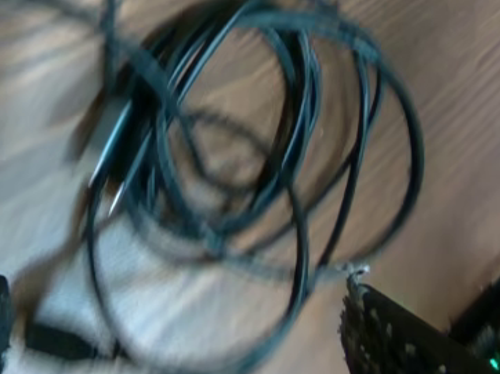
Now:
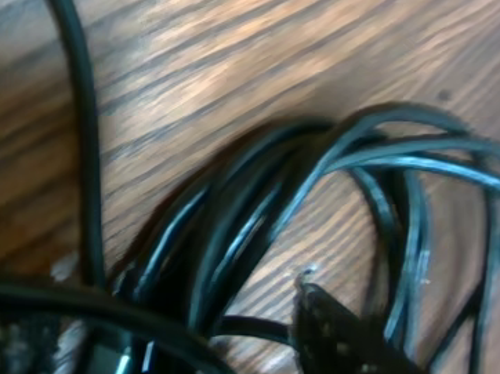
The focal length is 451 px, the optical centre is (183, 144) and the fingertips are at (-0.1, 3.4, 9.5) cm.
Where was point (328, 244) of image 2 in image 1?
[255, 89]
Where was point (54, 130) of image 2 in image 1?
out of view
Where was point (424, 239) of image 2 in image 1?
[317, 95]
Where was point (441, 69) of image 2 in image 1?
out of view
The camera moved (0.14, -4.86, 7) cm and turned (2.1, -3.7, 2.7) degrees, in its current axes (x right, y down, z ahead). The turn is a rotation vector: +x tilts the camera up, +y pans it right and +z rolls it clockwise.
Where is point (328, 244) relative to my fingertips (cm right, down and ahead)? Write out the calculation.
In image 1: (255, 89)
Lens distortion: small
With the camera's turn undone = (255, 89) rotated by (-2.1, 3.7, -2.7) degrees = (283, 101)
Shift in y = 101 − 244 = -143 px
Pixels from centre = 101 − 144 = -43 px
Depth = (focal length × move down − pixels from centre × move ahead) / shift = (451 × (-4.86) − (-43) × 7) / (-143) = (-2191.86 − (-301)) / (-143) = -1890.86 / (-143) = 13.2 cm
Right of the camera = (x − centre x) × depth / focal length = (328 − 183) × 13.2 / 451 = 4.2 cm
Down from the camera = (y − centre y) × depth / focal length = (244 − 144) × 13.2 / 451 = 2.9 cm
Offset = (right, down, depth) − fingertips = (4.2, 2.9, 13.2) − (-0.1, 3.4, 9.5) = (4.3, -0.5, 3.7) cm
Between the fingers? no
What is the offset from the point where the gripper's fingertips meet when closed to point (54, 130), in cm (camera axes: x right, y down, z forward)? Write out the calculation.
In image 1: out of view, so can't triangulate
Depth ≈ 9.2 cm
Right of the camera = (x − centre x) × depth / focal length = (54 − 183) × 9.2 / 451 = -2.6 cm
Down from the camera = (y − centre y) × depth / focal length = (130 − 144) × 9.2 / 451 = -0.3 cm
Offset = (right, down, depth) − fingertips = (-2.6, -0.3, 9.2) − (-0.1, 3.4, 9.5) = (-2.5, -3.7, -0.3) cm
Between the fingers? no
